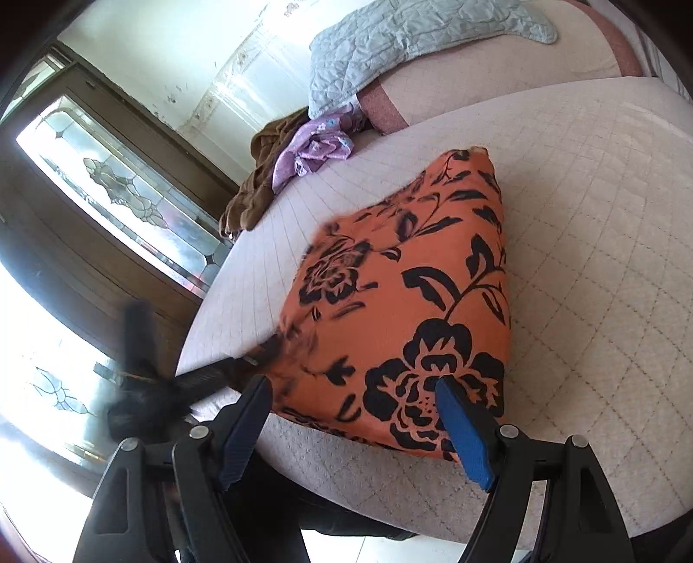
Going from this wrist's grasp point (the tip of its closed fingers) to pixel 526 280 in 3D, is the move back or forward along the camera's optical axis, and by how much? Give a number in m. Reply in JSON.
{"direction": "forward", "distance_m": 0.056}

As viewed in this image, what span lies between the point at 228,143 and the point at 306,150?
0.849m

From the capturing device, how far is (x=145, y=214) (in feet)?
2.814

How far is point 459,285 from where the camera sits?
0.498ft

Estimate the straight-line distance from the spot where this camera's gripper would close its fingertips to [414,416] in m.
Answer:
0.042

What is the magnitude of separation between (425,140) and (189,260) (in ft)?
3.475

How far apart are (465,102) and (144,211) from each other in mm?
1240

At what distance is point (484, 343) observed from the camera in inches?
5.24

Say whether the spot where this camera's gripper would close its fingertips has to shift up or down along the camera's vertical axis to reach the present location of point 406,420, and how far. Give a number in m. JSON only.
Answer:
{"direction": "down", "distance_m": 0.028}

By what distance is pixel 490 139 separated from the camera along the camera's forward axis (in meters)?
0.313

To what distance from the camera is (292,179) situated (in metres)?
0.757

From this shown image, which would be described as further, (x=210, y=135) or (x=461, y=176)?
(x=210, y=135)

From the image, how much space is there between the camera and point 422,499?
5.84 inches

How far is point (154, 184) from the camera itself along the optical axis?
88.1 centimetres

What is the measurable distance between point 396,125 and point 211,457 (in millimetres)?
733

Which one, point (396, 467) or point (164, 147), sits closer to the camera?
point (396, 467)

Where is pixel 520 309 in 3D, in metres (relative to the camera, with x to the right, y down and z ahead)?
(0.132, 0.005, 0.178)

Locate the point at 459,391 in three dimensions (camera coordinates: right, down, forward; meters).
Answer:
(0.043, 0.035, 0.096)

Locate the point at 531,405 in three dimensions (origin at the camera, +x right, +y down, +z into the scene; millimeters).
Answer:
(120, 68, 138)

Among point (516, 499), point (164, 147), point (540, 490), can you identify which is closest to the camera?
point (516, 499)

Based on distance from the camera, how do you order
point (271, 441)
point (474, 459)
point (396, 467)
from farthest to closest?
point (271, 441) → point (396, 467) → point (474, 459)

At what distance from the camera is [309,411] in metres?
0.177

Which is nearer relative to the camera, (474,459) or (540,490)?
(474,459)

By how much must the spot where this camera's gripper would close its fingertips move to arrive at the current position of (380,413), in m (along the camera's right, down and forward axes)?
(0.016, 0.028, 0.016)

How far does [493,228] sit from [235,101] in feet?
5.438

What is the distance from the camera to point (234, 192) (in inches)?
46.71

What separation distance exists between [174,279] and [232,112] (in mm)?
953
